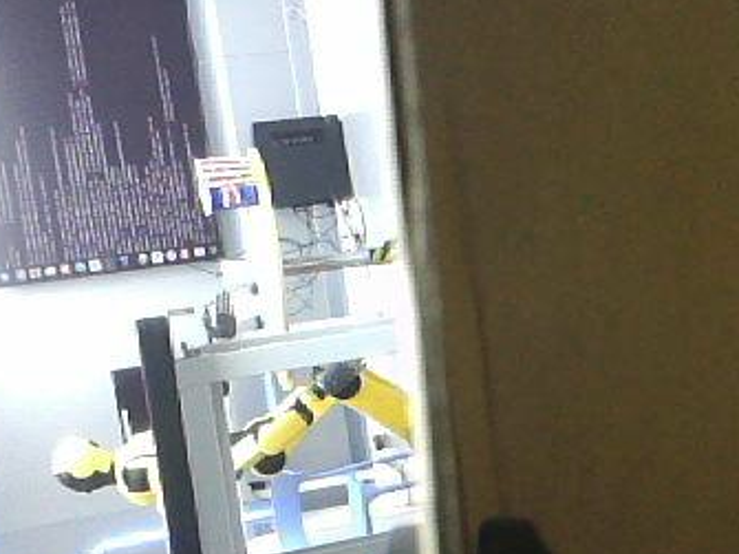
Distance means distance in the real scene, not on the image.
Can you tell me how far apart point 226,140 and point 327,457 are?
1.49 metres

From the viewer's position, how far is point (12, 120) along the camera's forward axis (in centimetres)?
458.2

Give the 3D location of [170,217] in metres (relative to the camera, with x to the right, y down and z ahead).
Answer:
(-0.824, -0.247, 4.656)

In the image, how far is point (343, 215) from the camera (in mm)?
4205

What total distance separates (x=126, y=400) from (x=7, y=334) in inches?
46.16

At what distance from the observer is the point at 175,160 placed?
15.284 feet

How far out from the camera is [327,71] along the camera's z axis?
452.7cm

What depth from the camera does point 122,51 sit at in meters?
4.64

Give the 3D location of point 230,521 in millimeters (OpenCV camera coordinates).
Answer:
(-225, 400, 1789)

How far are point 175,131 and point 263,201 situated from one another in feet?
2.62

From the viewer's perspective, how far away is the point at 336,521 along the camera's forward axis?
11.579 ft

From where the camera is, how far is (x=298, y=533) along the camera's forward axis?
3491mm

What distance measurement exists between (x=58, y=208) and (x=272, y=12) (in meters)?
1.21

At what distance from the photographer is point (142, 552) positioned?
4.66 meters

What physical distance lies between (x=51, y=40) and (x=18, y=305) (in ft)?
3.56

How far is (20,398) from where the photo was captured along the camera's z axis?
180.94 inches

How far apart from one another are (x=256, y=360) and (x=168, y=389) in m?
0.25

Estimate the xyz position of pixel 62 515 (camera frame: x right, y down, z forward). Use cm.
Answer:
(-126.3, 99.1, 462.0)
